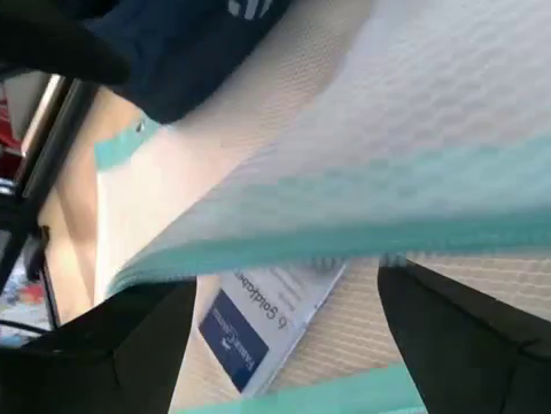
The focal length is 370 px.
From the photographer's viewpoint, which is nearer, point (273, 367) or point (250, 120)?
point (273, 367)

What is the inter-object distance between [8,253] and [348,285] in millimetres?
448

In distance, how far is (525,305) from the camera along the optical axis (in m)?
0.12

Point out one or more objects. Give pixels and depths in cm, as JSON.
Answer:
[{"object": "blue-and-white card", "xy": [254, 311], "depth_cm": 19.1}]

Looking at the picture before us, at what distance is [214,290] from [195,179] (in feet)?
0.25

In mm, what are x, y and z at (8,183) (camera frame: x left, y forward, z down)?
(311, 417, -27)

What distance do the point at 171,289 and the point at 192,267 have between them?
0.052 ft

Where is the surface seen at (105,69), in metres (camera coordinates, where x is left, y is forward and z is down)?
(0.041, 0.088, -0.033)

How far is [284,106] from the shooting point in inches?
8.08

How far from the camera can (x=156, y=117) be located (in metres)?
0.26

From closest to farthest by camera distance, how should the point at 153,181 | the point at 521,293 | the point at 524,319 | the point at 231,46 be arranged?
the point at 524,319, the point at 521,293, the point at 231,46, the point at 153,181

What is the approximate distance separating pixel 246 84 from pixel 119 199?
157 mm

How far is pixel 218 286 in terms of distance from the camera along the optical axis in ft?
0.69

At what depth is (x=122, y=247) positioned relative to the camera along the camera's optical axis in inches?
11.60

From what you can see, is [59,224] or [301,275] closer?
[301,275]

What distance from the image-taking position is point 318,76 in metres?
0.19

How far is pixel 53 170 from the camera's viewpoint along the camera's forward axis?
0.42 metres

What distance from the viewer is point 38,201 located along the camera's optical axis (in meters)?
0.42
